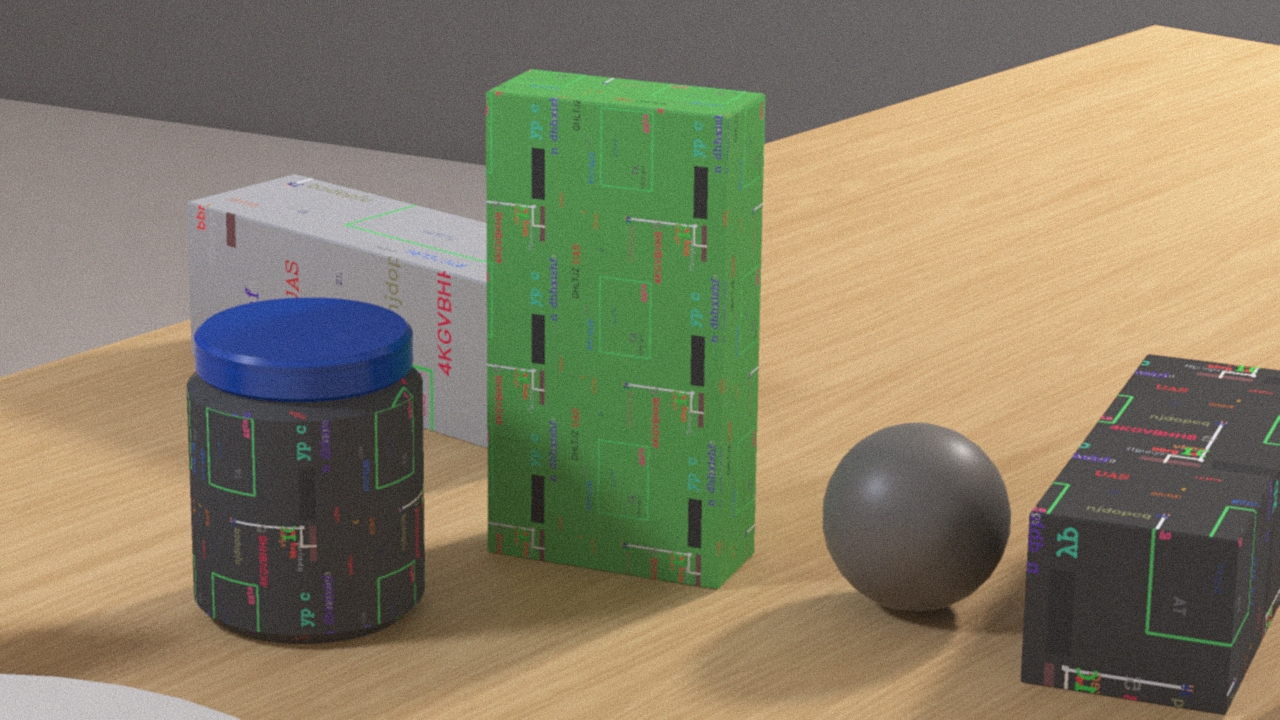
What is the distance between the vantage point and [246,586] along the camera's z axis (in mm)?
1078

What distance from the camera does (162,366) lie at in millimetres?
1371

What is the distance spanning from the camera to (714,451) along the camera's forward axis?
112.1 centimetres

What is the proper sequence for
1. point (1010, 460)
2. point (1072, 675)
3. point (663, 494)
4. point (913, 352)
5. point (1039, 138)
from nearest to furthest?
1. point (1072, 675)
2. point (663, 494)
3. point (1010, 460)
4. point (913, 352)
5. point (1039, 138)

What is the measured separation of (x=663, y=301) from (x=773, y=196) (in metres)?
0.544

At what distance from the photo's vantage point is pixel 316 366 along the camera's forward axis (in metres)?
1.054

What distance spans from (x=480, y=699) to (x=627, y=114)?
0.688 feet

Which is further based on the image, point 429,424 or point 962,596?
point 429,424

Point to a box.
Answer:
(1161, 541)

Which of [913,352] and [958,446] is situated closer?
[958,446]

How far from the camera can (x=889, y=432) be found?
110.6 cm

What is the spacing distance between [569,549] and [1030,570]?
0.188 m

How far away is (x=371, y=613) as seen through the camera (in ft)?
3.562

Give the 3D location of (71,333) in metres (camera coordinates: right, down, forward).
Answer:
(-0.744, -0.035, 4.129)

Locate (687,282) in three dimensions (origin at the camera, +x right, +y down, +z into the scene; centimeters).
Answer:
(1.7, -2.7, 110.6)

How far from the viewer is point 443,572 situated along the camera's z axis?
1150 millimetres

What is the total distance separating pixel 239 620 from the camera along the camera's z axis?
1.084 meters

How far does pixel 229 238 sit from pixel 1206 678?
19.79 inches
